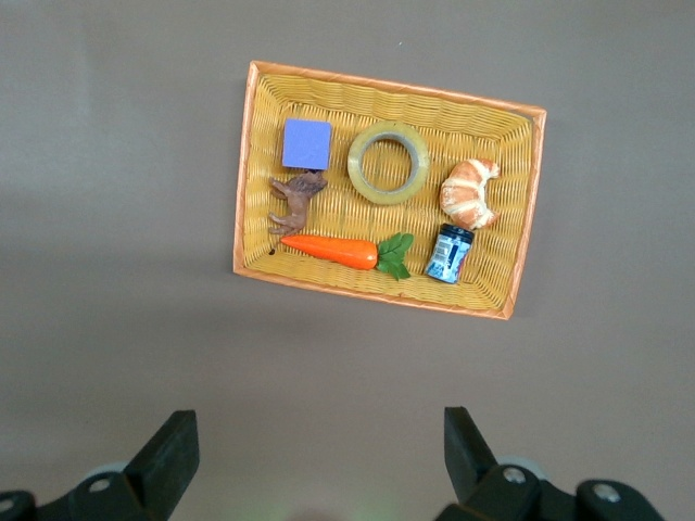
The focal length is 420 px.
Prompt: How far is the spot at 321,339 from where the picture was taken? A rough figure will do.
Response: 65 cm.

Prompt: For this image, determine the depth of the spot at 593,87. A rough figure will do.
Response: 59 cm.

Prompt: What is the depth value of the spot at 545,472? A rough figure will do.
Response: 68 cm.

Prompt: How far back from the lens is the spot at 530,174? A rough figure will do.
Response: 56 cm.

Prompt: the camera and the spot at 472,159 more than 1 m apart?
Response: No.

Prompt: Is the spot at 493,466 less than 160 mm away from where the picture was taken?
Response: Yes.

